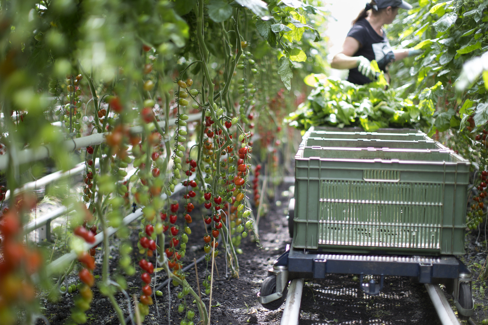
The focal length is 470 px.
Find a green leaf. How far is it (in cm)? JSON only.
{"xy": [285, 72], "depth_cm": 164.2}
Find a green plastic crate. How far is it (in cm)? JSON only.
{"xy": [381, 200], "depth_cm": 165.8}
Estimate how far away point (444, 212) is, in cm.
162.6
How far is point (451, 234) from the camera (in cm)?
163.0
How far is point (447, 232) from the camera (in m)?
1.634
